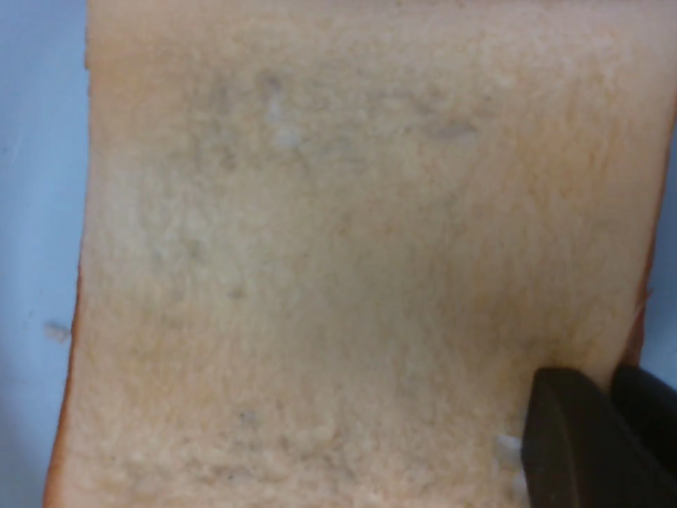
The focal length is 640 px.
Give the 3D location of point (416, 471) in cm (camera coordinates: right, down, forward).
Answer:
(1.4, 3.9, 11.4)

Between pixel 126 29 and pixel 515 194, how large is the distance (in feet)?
0.247

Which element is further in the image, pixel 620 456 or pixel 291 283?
pixel 291 283

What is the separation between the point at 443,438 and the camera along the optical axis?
114 millimetres

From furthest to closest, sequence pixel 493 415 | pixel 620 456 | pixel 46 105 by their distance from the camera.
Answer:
pixel 46 105, pixel 493 415, pixel 620 456

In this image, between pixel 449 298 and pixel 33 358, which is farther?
pixel 33 358

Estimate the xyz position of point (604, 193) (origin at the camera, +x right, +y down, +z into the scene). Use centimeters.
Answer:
(4.5, -1.0, 10.9)

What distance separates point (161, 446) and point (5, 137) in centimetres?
7.2

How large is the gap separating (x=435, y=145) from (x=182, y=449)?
7.2 cm

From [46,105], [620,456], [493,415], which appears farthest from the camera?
[46,105]

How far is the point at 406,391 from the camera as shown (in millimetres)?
116

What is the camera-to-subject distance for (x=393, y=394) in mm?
116

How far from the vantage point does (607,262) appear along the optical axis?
10.9 cm

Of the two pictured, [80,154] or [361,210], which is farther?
[80,154]

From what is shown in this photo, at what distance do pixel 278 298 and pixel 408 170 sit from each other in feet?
0.109

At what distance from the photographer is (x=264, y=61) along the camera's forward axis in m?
0.114

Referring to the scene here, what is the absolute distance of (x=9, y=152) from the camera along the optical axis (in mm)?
134

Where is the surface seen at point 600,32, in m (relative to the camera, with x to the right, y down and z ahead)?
(0.044, -0.037, 0.108)

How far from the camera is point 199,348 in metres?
0.118

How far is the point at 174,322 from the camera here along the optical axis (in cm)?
11.8

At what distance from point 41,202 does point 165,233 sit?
0.040 meters

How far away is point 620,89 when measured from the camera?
0.108m
